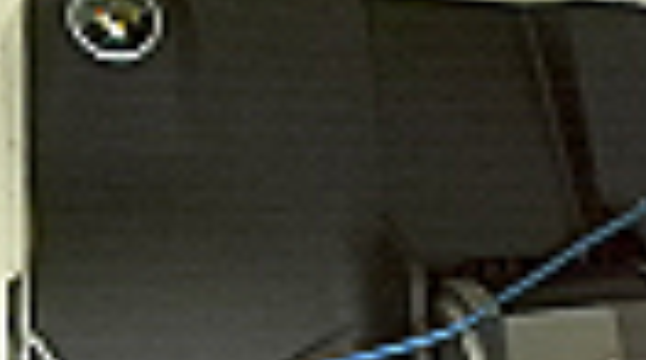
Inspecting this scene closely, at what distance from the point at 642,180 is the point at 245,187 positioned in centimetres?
33.4

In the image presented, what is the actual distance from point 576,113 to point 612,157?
49 millimetres

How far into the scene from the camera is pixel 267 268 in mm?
442

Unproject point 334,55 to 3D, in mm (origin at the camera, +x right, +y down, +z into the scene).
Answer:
(10, -90, 488)

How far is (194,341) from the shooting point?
16.79 inches

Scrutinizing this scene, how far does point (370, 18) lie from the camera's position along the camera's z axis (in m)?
0.55

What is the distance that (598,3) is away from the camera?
0.57 m

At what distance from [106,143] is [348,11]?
0.19m

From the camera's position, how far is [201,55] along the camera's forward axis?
18.45 inches

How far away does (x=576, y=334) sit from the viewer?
0.34m

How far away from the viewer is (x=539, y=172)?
551 mm

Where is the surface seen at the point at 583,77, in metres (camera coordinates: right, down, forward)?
(0.224, -0.089, 0.549)

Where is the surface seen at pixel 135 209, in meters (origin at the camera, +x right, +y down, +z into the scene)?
(-0.115, 0.019, 0.441)

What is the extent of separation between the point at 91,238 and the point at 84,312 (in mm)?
44

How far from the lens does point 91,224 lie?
434 millimetres

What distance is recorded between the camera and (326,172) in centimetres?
46.4

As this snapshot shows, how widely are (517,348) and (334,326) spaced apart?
0.13 meters

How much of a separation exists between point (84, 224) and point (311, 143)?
0.15 meters
